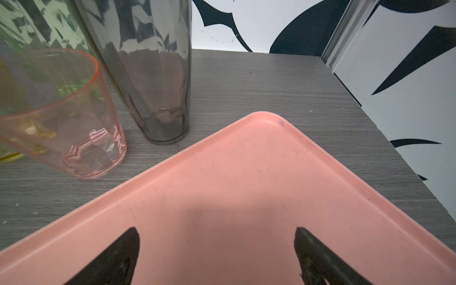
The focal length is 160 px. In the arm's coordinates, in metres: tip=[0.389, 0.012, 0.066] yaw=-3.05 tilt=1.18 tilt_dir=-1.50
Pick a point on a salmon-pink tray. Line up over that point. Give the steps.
Salmon-pink tray: at (200, 222)
Spot straight below the gripper: (215, 251)
Error right in the image ~ -0.014 m
Error up in the image ~ 0.021 m
Image right, in the arm's axes = (cos(yaw), sin(yaw)) = (cos(-3.05), sin(-3.05)) = (-0.996, -0.091)
Image up, in the arm's axes = (-sin(yaw), cos(yaw)) = (0.091, -0.996)
Move = error right * image right + error up * image up = -0.014 * (-0.996, -0.091) + 0.021 * (0.091, -0.996) = (0.016, -0.020) m
Target = tip + move = (0.389, 0.012) + (0.016, -0.020) = (0.405, -0.008) m
Distance to move = sqrt(0.016**2 + (-0.020)**2) = 0.026 m
Lined up to begin with (within 0.02 m)? 0.026 >= 0.02, so no
